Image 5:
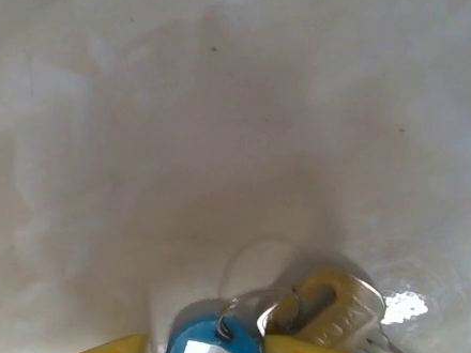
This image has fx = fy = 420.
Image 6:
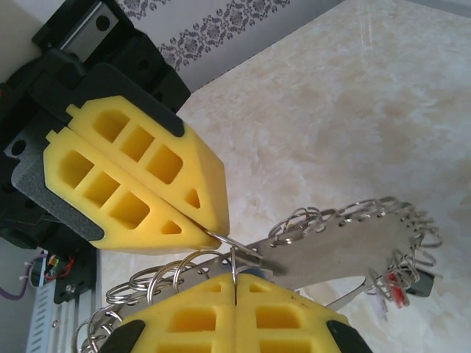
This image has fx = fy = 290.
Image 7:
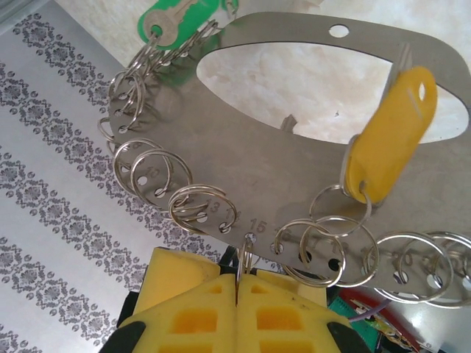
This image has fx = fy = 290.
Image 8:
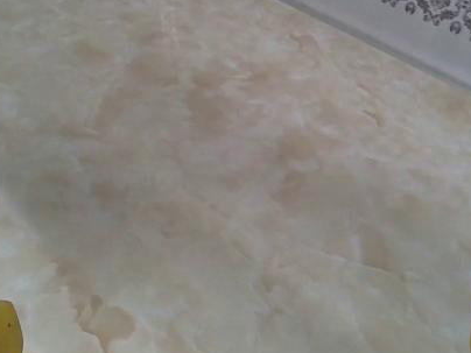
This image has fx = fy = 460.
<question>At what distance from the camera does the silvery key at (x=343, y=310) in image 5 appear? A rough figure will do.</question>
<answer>90 mm.</answer>
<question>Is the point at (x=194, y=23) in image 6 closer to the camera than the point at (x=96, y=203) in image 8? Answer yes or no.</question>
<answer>No.</answer>
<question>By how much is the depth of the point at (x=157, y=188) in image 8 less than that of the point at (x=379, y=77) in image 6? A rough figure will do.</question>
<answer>75 mm.</answer>
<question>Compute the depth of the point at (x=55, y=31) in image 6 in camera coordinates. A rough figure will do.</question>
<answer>110 mm.</answer>
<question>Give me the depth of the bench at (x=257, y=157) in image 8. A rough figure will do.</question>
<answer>410 mm.</answer>
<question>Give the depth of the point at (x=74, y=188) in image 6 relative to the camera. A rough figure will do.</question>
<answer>94 mm.</answer>
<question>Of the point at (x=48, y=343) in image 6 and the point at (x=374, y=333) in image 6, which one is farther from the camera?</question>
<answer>The point at (x=48, y=343) in image 6.</answer>
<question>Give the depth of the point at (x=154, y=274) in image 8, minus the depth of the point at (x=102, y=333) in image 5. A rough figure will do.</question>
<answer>235 mm.</answer>
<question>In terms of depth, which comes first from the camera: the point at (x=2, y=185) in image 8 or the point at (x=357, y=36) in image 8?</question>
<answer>The point at (x=2, y=185) in image 8.</answer>
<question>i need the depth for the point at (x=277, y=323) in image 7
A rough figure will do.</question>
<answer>72 mm.</answer>
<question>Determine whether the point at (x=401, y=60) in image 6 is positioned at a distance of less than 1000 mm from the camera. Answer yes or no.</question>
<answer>Yes.</answer>
